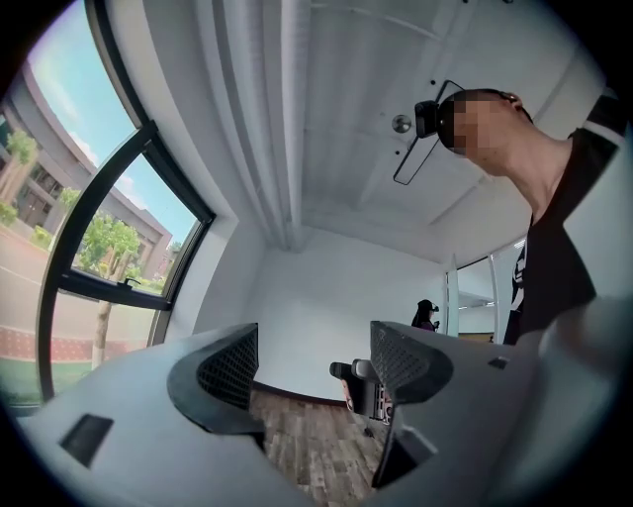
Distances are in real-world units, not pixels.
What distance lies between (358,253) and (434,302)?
1.58m

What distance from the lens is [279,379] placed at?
4.909 feet

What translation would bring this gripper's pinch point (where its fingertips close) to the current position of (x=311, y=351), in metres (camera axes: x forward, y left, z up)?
(1.576, 0.069, -1.172)

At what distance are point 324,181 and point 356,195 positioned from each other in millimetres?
565

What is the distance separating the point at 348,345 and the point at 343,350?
0.297 feet

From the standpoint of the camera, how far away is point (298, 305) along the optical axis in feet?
6.32

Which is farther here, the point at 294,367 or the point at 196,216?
the point at 294,367

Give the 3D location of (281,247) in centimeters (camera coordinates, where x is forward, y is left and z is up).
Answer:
(211.9, 49.5, 9.0)

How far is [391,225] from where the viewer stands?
8.694 feet

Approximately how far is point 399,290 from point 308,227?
70.39 inches

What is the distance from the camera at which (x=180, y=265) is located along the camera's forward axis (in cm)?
93.7

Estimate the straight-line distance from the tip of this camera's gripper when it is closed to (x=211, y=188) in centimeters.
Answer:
113.4

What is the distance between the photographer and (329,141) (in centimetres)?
160.2

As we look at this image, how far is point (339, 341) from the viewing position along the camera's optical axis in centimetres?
176.0

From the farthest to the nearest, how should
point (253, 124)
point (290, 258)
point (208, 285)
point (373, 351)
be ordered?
point (290, 258) → point (208, 285) → point (253, 124) → point (373, 351)

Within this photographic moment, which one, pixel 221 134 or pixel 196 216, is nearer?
pixel 221 134

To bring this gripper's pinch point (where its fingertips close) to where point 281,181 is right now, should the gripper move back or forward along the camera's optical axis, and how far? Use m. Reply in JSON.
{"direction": "forward", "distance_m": 0.900}

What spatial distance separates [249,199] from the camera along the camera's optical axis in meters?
1.28

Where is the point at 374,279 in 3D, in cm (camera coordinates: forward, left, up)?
(217.2, -88.6, -40.1)

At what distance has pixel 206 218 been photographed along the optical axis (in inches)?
43.01

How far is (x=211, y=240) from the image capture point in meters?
1.09

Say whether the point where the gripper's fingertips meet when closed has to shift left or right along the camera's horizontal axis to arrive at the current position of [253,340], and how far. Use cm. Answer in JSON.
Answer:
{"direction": "left", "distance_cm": 4.4}

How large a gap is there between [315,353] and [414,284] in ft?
6.13

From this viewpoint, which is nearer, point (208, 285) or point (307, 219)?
point (208, 285)

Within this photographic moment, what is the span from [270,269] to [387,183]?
2113 millimetres

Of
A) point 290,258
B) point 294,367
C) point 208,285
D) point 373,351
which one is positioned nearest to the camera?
point 373,351

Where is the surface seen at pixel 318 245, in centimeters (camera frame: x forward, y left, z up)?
(235.8, -4.8, 13.0)
